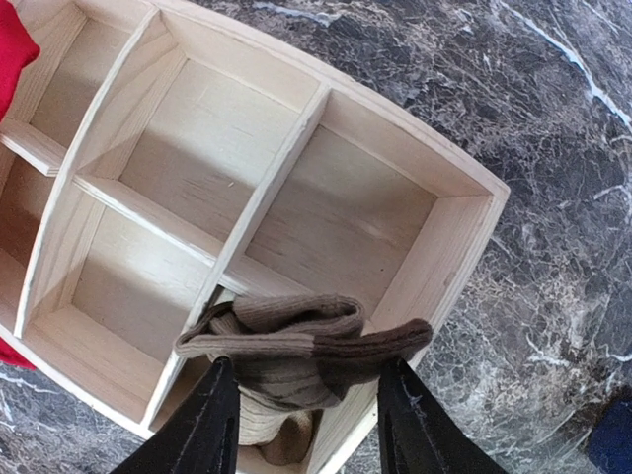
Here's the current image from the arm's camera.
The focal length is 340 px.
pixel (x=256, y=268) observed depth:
142 millimeters
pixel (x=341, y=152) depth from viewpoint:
157 millimeters
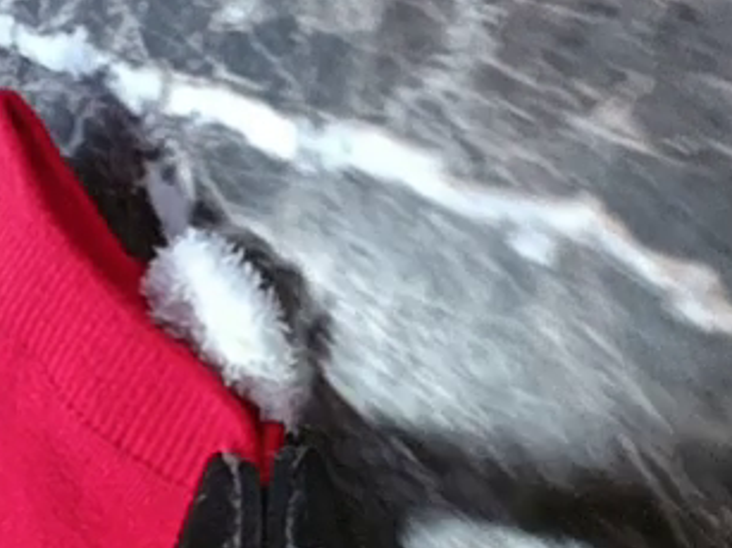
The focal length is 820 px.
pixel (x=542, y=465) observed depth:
81 millimeters
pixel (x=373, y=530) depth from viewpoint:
93 millimeters
